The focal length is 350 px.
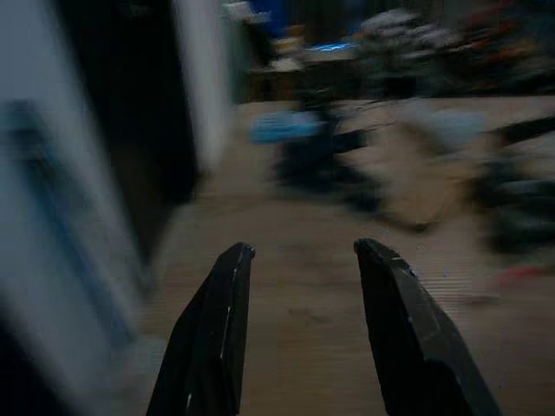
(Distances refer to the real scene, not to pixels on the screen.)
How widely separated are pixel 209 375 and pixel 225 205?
0.917 ft

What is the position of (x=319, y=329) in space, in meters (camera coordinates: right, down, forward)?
(0.023, 0.074, 0.215)

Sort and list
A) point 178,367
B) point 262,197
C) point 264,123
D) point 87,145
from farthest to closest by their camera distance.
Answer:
point 87,145 > point 264,123 > point 262,197 > point 178,367

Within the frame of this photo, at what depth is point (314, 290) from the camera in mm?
242

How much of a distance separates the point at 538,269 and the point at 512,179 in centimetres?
9.8

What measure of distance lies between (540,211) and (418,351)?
27.0 cm

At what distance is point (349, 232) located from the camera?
29.7 centimetres

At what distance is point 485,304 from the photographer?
22.6cm

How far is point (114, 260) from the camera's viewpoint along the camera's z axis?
81.7cm

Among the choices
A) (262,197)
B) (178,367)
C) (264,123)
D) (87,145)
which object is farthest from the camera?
(87,145)

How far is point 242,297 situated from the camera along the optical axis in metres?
0.087

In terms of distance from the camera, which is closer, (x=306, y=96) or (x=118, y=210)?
(x=306, y=96)

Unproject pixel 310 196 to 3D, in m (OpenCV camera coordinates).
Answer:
(0.028, -0.010, 0.350)

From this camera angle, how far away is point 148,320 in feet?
0.754

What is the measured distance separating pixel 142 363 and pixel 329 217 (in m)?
0.184

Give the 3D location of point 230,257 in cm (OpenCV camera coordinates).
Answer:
(-1.4, 1.3, 9.5)

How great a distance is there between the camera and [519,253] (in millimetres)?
264

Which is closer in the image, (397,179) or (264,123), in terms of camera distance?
(397,179)

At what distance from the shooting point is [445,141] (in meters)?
0.431

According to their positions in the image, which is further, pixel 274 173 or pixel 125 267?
pixel 125 267

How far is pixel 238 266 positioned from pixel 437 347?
0.157ft

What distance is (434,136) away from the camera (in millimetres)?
450

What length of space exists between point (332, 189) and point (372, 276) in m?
0.262
